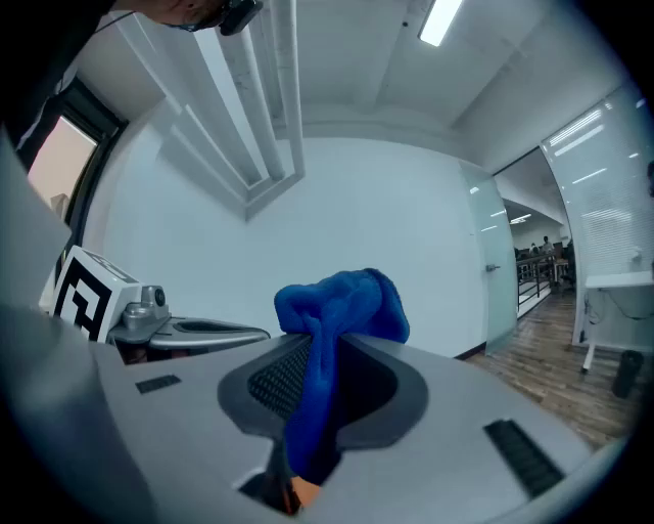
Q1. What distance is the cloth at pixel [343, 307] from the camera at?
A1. 0.11 meters.

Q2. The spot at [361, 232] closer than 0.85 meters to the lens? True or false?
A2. False.

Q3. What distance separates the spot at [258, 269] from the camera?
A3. 1.18 meters.

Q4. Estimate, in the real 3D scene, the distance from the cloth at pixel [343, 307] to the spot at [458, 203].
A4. 2.08 meters.

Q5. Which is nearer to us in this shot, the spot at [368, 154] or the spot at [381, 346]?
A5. The spot at [381, 346].

